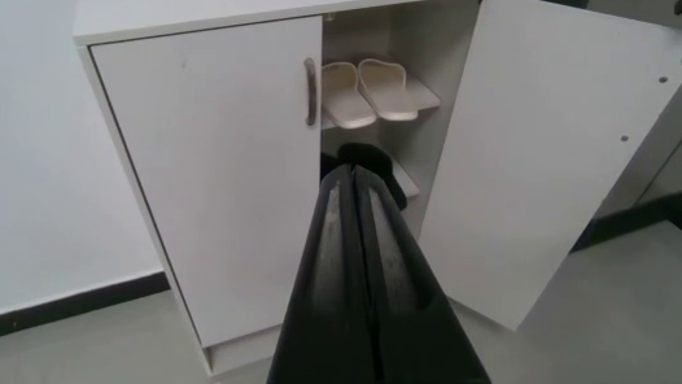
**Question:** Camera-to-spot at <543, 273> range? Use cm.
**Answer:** 83.7 centimetres.

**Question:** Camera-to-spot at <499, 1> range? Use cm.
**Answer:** 61.1 centimetres.

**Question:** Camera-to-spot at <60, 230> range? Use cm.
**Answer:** 92.7 centimetres.

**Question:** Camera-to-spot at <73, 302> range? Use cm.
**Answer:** 106.8 centimetres.

